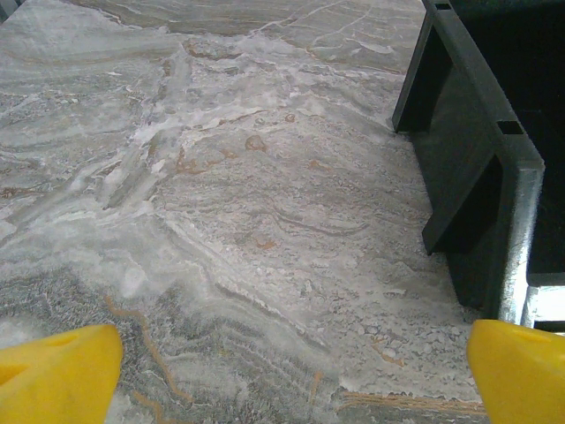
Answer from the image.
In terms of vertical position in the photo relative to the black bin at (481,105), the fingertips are further down.
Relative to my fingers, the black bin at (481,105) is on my right.
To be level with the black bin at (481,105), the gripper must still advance 6.1 cm.
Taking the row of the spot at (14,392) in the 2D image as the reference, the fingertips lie above it.
